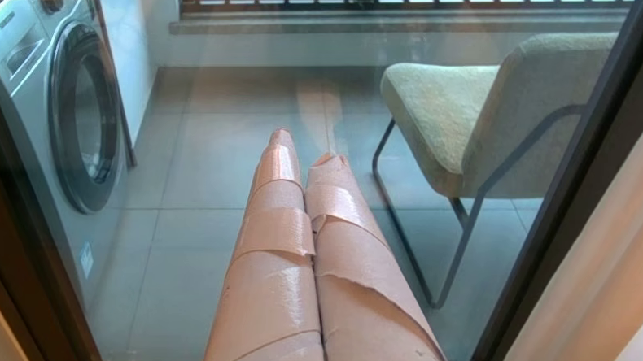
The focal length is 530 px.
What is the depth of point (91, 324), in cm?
119.7
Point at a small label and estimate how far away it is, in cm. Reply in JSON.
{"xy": [88, 252], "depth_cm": 104.4}
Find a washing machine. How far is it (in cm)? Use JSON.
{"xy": [37, 32], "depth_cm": 71.7}
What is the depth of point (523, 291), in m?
0.998
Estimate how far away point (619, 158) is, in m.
0.728
